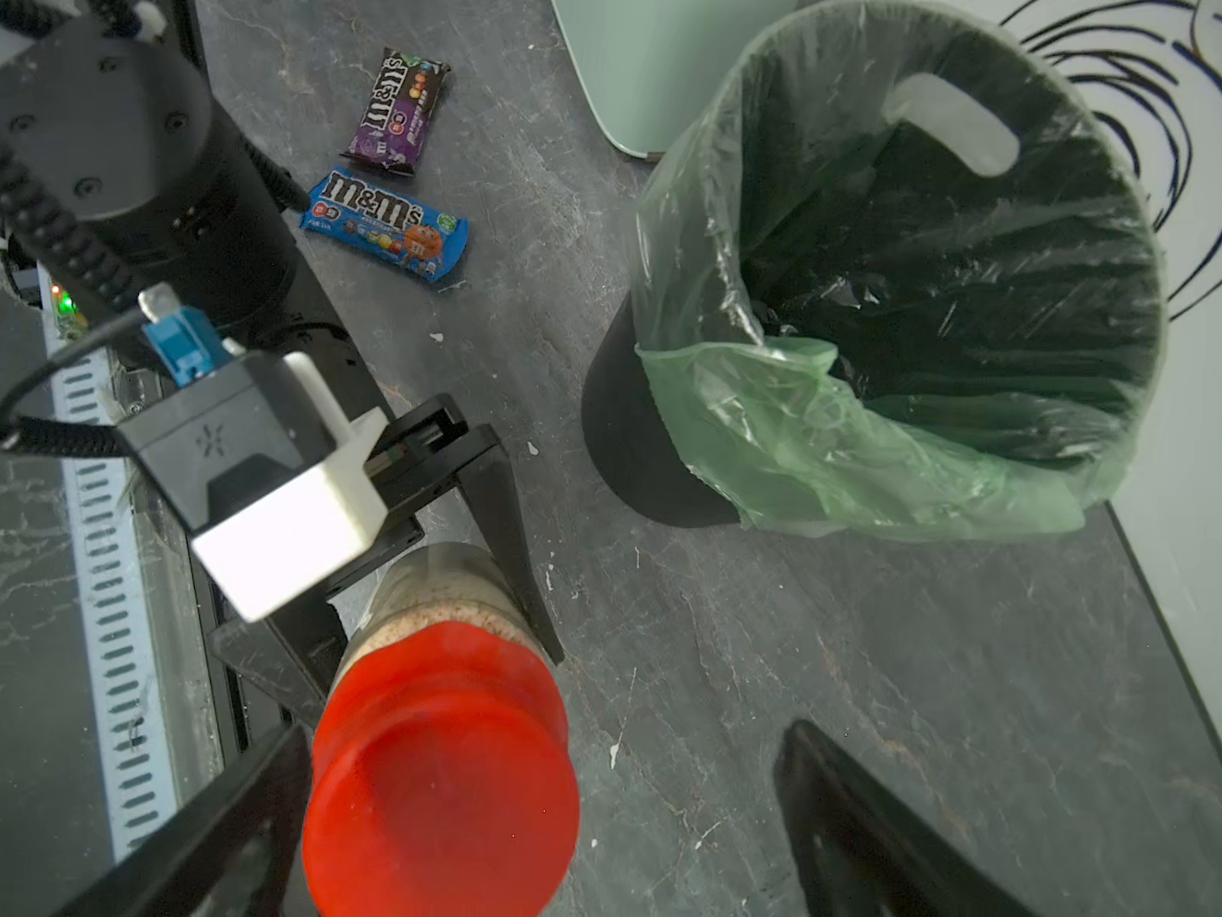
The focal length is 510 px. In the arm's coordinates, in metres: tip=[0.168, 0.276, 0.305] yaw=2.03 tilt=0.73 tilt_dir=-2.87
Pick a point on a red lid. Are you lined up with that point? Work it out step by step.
Red lid: pixel (441, 771)
Going straight down, the gripper lands at: (527, 715)
Gap right in the picture ≈ -0.020 m
Gap up in the picture ≈ -0.010 m
Picture right, in the arm's axes = (cos(yaw), sin(yaw)) = (cos(2.03), sin(2.03)) = (-0.443, 0.896)
Picture up, in the arm's axes = (-sin(yaw), cos(yaw)) = (-0.896, -0.443)
Move = gap right · picture right + gap up · picture up = -0.020 · (-0.443, 0.896) + (-0.010) · (-0.896, -0.443) = (0.018, -0.013) m
New position = tip + move = (0.168, 0.276) + (0.018, -0.013) = (0.186, 0.263) m
Distance to move = √(0.018² + (-0.013)²) = 0.022 m
Lined up (within 0.02 m)? 0.022 ≥ 0.02, so no
